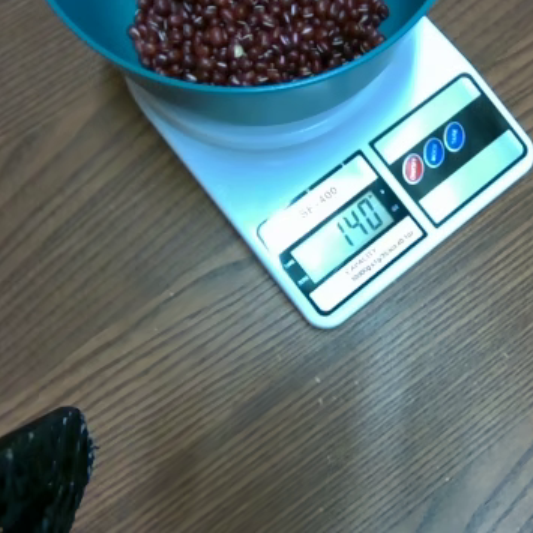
### I need the width of the display at (x=346, y=233). Report lengths in cm. Reply in plain English.
The display at (x=346, y=233) is roughly 2.1 cm across.

### Say the depth of the white scale at (x=346, y=188). Report lengths in cm. Reply in plain English.
From the lens, the white scale at (x=346, y=188) is about 24.6 cm away.

### What length does the display at (x=346, y=233) have? Report lengths in cm. Reply in plain English.
In real life, the display at (x=346, y=233) is about 5.1 cm long.

